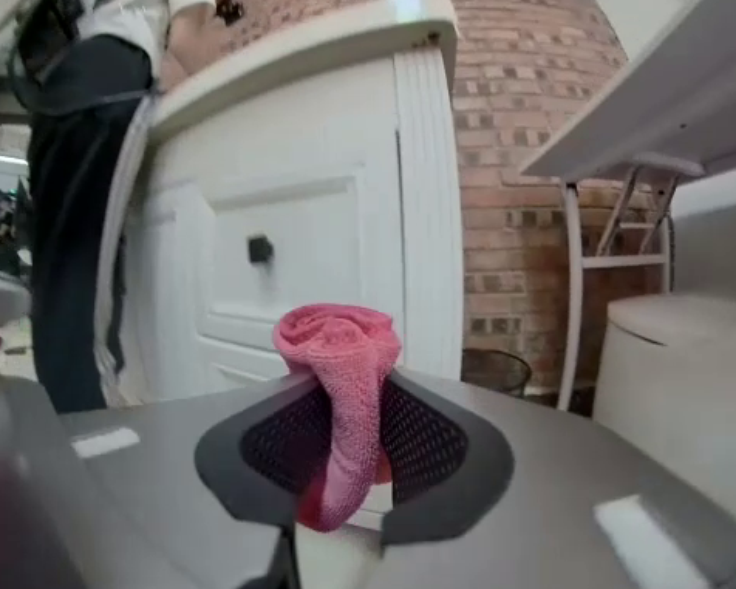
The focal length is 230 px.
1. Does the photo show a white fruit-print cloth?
no
2. Is a pink cloth in the frame?
yes
